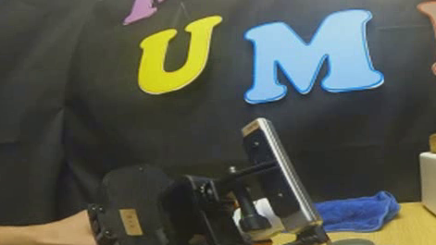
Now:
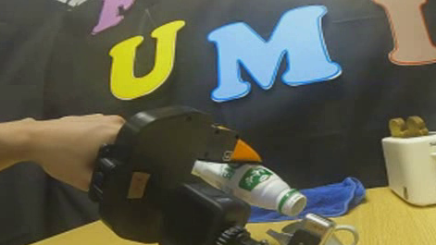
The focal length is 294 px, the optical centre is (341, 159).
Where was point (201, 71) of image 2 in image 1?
[236, 70]
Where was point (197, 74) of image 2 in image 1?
[231, 73]
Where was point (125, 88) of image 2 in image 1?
[154, 82]
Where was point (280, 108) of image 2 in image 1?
[316, 114]
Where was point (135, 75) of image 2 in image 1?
[166, 69]
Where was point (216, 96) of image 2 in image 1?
[249, 97]
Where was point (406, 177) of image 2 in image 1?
out of view
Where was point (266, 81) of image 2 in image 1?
[304, 86]
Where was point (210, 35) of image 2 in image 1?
[248, 33]
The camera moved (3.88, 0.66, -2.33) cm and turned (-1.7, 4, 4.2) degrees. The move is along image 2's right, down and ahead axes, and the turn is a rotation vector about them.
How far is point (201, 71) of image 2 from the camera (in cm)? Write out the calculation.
Match in image 1: (236, 70)
Lens distortion: too large to triangulate
Estimated depth ≈ 75.5 cm
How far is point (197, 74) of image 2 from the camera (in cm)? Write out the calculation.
Match in image 1: (231, 73)
Lens distortion: too large to triangulate
Estimated depth ≈ 75.6 cm
